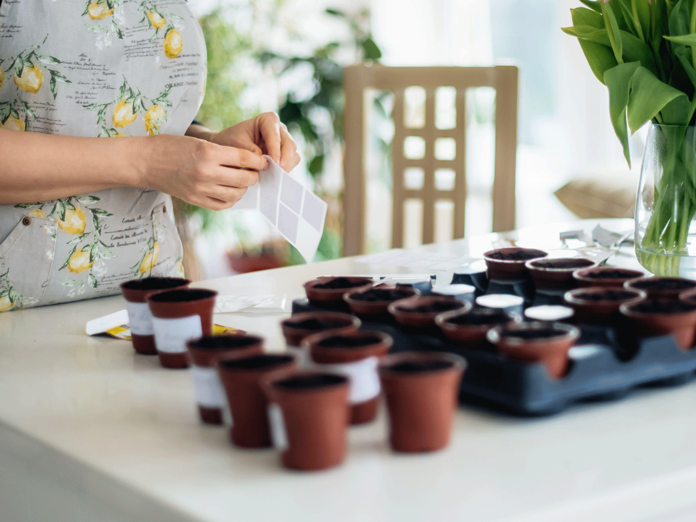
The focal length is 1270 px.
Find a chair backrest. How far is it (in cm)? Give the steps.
Position in the image: (429, 138)
Endpoints: (344, 213), (518, 74)
Apparent size = √((518 − 344)² + (213 − 74)²) = 223 px
True size ≈ 45.5 cm
Depth = focal length × true size / apparent size = 1270 × 45.5 / 223 = 259.1 cm
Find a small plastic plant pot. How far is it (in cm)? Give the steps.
Position in the image: (421, 398)
Endpoints: (417, 451), (424, 351)
Apparent size = √((424 − 417)² + (451 − 351)²) = 100 px
True size ≈ 9.5 cm
Depth = focal length × true size / apparent size = 1270 × 9.5 / 100 = 120.7 cm
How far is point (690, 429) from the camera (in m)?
1.25
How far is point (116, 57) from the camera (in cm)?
190.5
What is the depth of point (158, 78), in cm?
197.9
